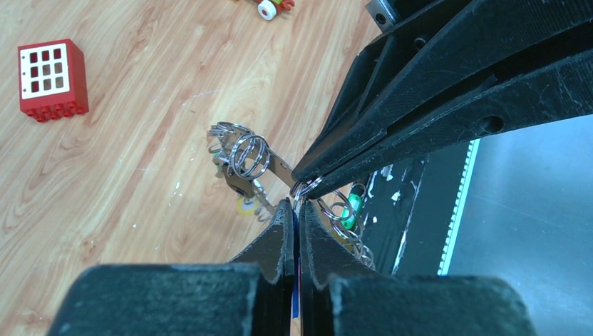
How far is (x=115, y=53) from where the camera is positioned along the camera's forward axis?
0.447 metres

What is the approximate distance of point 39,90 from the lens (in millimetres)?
387

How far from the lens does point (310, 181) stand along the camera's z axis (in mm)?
141

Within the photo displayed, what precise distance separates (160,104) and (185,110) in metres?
0.036

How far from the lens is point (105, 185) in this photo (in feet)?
1.281

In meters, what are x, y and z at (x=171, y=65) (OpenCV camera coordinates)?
(-0.181, -0.149, 0.447)

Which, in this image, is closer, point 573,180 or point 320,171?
point 320,171

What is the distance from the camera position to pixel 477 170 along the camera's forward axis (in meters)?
0.428

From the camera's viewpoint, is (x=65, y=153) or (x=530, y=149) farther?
(x=530, y=149)

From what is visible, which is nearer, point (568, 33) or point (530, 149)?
point (568, 33)

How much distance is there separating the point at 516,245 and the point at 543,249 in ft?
0.125

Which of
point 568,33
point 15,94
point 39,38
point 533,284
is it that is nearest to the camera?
point 568,33

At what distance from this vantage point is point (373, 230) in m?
0.397

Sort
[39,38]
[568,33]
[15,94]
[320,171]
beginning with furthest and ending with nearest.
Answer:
[39,38]
[15,94]
[320,171]
[568,33]

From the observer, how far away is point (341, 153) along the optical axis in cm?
13.0

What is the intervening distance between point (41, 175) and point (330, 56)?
1.383ft

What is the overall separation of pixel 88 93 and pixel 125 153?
0.108m

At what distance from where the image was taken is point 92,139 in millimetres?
407

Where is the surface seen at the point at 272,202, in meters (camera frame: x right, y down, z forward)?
(-0.031, 0.045, 0.398)

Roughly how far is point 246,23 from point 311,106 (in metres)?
0.172

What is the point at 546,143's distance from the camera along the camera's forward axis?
0.449 meters

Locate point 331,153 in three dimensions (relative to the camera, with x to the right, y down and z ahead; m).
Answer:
(0.015, -0.006, 0.131)

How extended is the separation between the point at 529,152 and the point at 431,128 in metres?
0.441
